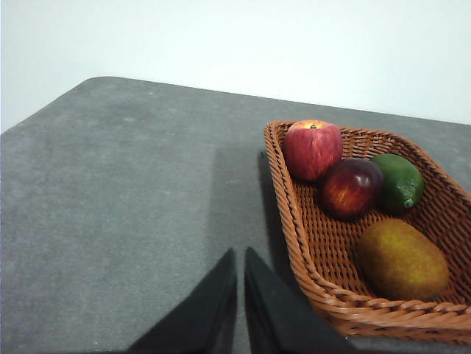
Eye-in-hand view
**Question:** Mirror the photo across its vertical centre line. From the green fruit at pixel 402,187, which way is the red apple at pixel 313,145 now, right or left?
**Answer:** right

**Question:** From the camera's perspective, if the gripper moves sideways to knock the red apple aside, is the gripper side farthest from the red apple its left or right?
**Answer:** left

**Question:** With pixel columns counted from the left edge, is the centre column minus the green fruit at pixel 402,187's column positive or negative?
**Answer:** negative

